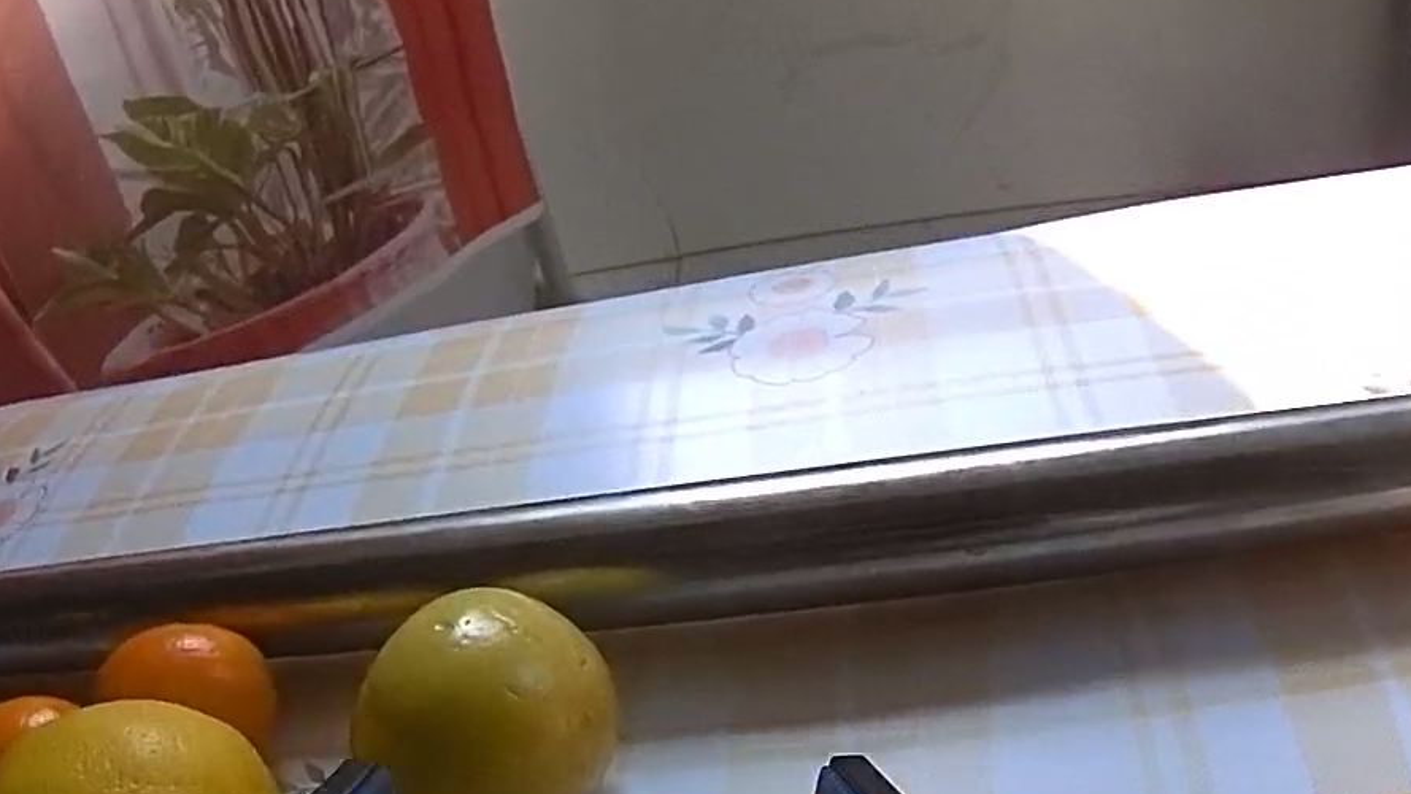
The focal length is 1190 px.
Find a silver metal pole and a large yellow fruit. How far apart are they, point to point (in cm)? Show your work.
Silver metal pole: at (1102, 501), depth ≈ 21.0 cm
Large yellow fruit: at (484, 701), depth ≈ 18.9 cm
Difference across the image ≈ 11.7 cm
Depth difference = 21.0 - 18.9 = 2.1 cm
Distance = sqrt(difference across the image^2 + depth difference^2) = sqrt(11.7^2 + 2.1^2) = 11.9 cm
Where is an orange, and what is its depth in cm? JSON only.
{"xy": [194, 666], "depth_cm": 22.9}
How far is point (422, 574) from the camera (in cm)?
24.2
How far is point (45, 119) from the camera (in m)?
0.836
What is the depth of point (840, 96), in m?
1.249
